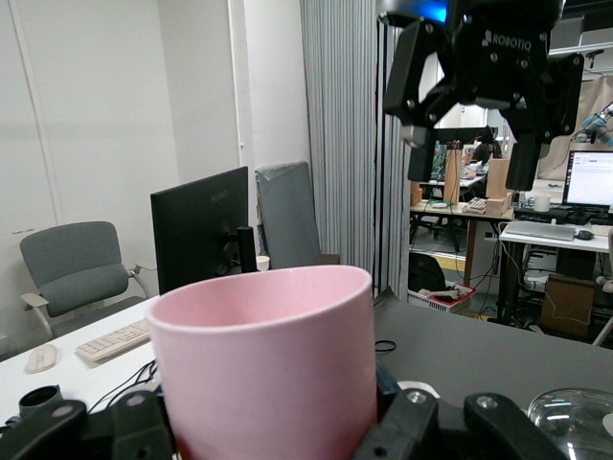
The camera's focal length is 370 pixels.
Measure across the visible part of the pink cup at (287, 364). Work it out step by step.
Actual size ≈ 6.3 cm
Opposite edges: (160, 371), (374, 360)
Size in the image = √((374 - 160)² + (371 - 360)²) = 214 px
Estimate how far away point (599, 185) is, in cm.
209.5
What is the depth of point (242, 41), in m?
2.082
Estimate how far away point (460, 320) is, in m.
1.106
